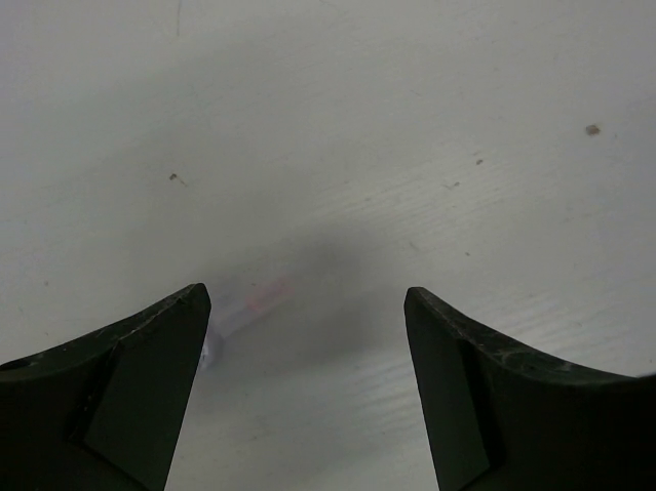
Prompt: Depth-wise, the point at <152, 407> or the point at <431, 289>: which comes first?
1. the point at <152, 407>
2. the point at <431, 289>
Response: 1

Prompt: Report the depth value at the point at <538, 69>.
1. 0.048 m
2. 0.195 m
3. 0.097 m
Response: 2

Prompt: please estimate depth for the point at <539, 256>
1. 0.102 m
2. 0.370 m
3. 0.194 m
4. 0.705 m
Response: 3

Prompt: distance from the point at <538, 69> to the point at <622, 193>?
1. 0.167 m
2. 0.109 m
3. 0.072 m
4. 0.254 m
Response: 3

Prompt: In this picture, how far from the camera is the point at <123, 18>?
1. 0.338 m
2. 0.207 m
3. 0.551 m
Response: 2

